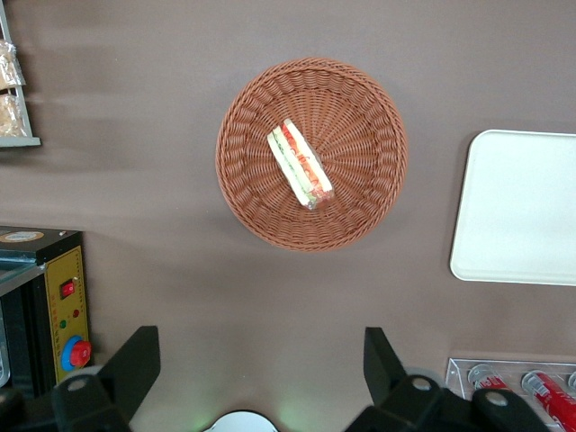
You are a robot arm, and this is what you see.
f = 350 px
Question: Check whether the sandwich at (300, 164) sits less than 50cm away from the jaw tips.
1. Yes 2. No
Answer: 1. Yes

